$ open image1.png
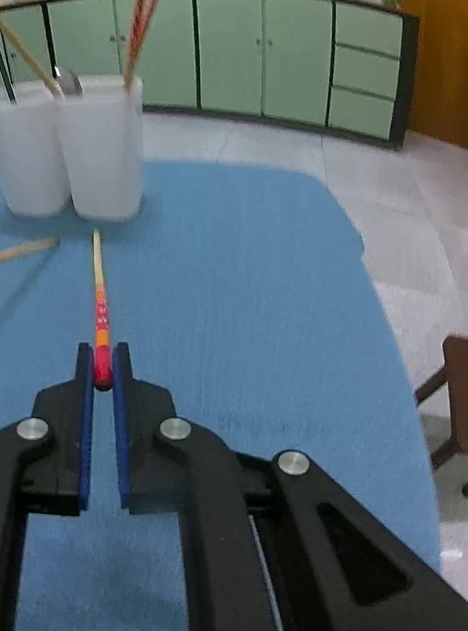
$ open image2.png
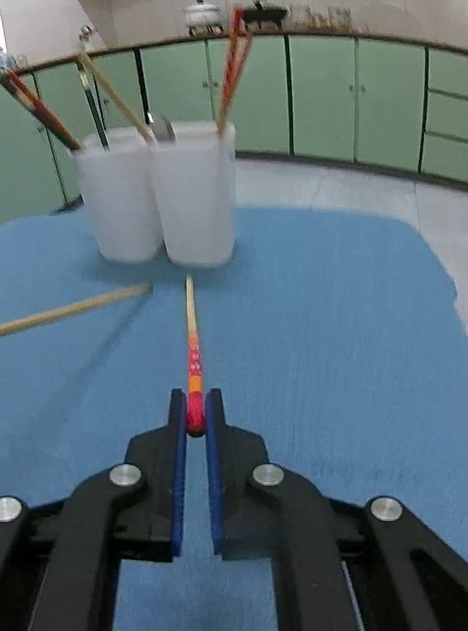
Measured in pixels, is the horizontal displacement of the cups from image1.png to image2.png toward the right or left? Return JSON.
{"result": "right"}
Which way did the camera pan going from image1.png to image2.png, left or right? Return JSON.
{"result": "left"}
